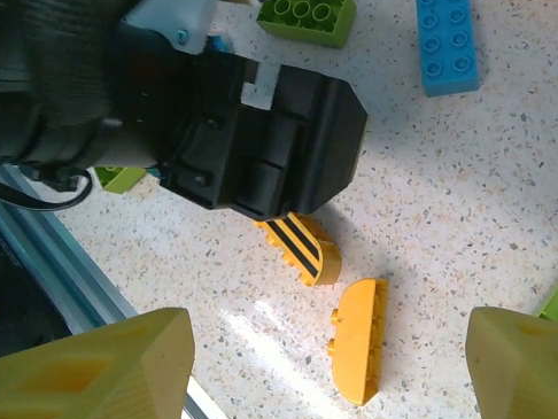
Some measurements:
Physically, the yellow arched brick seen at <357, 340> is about 6 centimeters in length.
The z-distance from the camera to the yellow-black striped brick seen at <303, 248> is 26 centimeters.
